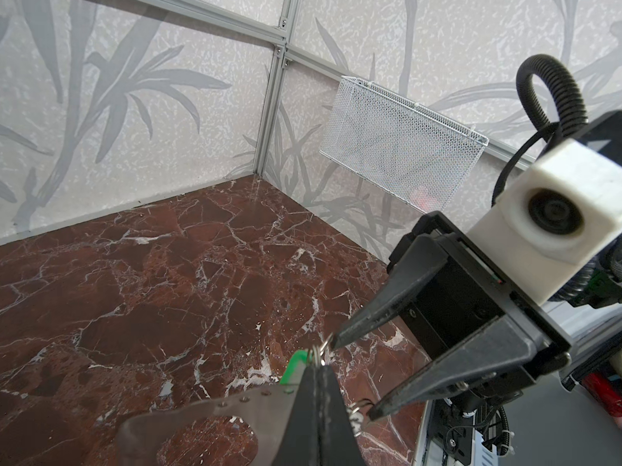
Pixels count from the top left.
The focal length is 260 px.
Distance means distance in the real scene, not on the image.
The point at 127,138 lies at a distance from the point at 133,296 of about 32.4cm.
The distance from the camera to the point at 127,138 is 56.9cm.
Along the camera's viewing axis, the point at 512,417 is 49.3cm out.
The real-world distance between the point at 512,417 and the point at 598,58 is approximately 64.5cm.
